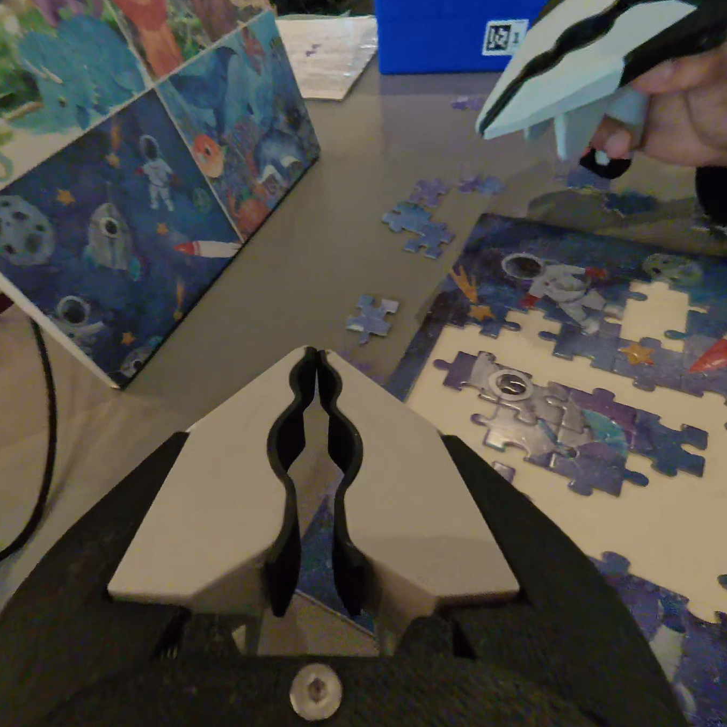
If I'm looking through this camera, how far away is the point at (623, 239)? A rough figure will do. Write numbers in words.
thirty-three centimetres
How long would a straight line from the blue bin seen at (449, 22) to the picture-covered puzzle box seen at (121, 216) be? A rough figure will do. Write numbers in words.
forty-four centimetres
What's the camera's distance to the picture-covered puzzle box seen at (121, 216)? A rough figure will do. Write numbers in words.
twenty-four centimetres
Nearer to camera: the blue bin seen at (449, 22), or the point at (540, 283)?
the point at (540, 283)
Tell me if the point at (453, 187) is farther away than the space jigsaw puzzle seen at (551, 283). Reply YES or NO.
YES
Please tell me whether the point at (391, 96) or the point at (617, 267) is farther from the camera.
the point at (391, 96)
